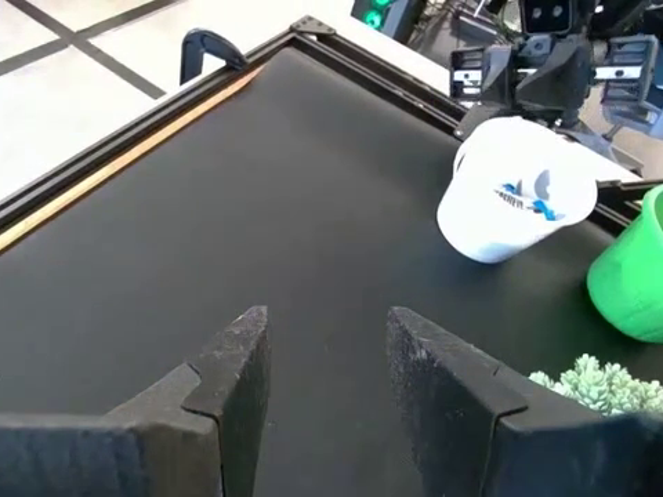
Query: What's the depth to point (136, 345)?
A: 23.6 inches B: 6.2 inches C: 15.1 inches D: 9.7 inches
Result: C
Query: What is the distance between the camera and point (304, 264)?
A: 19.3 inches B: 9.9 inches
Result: A
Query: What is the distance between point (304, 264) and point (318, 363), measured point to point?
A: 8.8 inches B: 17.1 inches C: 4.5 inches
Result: C
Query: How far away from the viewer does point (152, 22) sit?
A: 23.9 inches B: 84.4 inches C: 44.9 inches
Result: B
